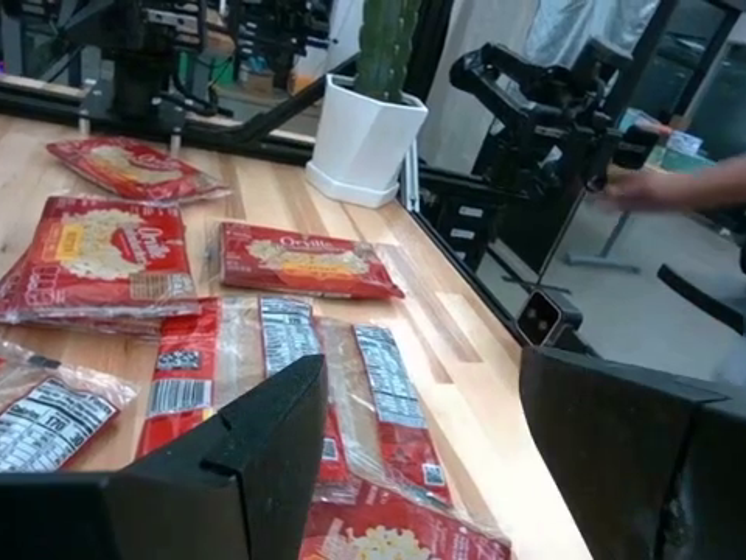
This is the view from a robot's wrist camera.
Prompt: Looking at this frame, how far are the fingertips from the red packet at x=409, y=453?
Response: 8.6in

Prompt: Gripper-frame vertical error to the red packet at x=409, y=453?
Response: 5.9in down

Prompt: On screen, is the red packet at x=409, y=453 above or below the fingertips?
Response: below

